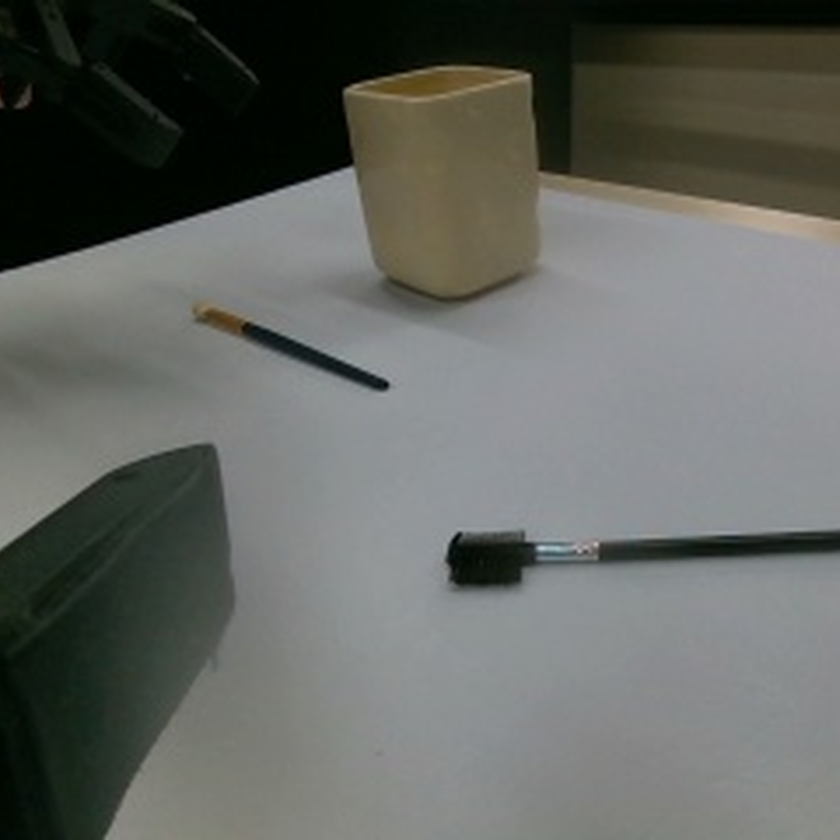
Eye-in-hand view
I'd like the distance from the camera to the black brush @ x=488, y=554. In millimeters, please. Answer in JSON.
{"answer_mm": 245}
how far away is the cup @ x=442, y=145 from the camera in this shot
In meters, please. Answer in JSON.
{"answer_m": 0.377}
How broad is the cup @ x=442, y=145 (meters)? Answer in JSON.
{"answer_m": 0.096}
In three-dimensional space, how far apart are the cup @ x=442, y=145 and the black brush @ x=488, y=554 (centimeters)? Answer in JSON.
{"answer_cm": 22.6}
